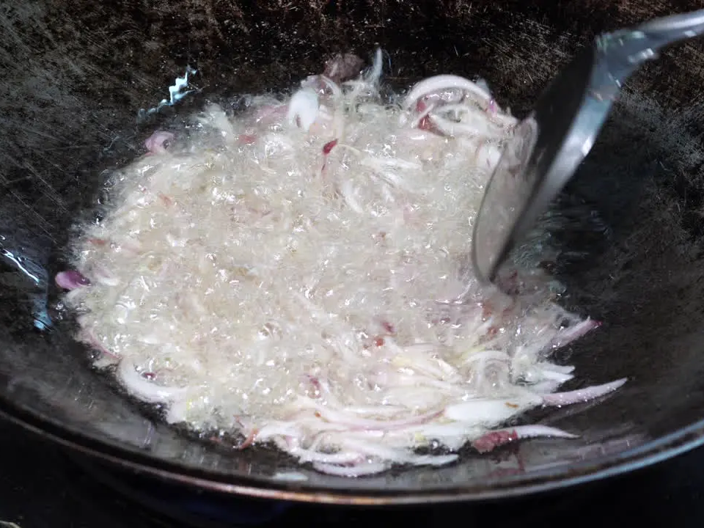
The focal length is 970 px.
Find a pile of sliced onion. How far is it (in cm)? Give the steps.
Location: (323, 277)
Edges: (89, 226), (624, 380)
Span in the image = sqrt((624 - 89)^2 + (380 - 226)^2) = 557 px
Physical span ≈ 20.0 cm
Distance = focal length * physical span / span in the image = 970 * 20.0 / 557 = 34.8 cm
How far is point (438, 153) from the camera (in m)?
0.396
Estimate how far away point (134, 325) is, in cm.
33.1
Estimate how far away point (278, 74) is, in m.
0.416
